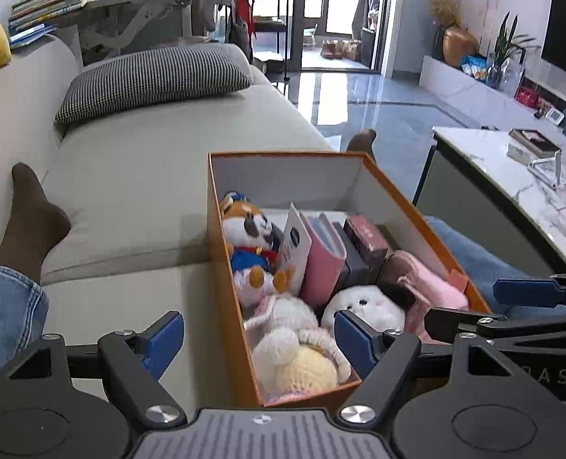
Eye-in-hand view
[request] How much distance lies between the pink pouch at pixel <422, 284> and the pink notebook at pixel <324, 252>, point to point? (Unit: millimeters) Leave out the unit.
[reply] 101
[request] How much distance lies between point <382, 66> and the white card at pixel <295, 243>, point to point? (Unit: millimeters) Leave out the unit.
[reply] 2739
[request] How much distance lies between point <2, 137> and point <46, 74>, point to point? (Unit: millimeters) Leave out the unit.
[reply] 346
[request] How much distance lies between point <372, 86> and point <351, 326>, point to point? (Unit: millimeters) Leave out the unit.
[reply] 2558
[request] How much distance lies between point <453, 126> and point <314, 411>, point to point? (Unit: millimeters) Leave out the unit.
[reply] 2238
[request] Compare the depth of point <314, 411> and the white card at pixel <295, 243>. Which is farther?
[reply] white card at pixel <295, 243>
